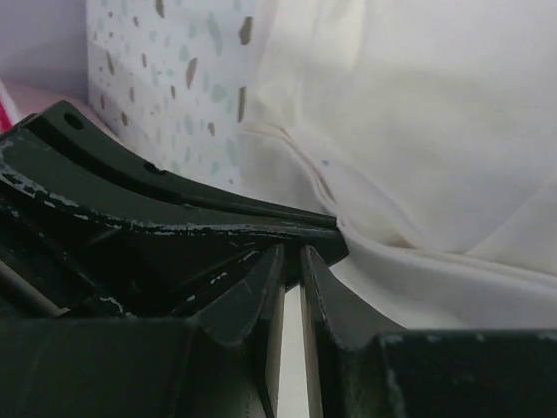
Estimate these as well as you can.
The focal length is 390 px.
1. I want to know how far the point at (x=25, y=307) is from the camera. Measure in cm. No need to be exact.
12
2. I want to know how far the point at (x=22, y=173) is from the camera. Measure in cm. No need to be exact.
11
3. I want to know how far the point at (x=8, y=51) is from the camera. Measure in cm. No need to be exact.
49
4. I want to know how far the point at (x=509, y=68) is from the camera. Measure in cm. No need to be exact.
13
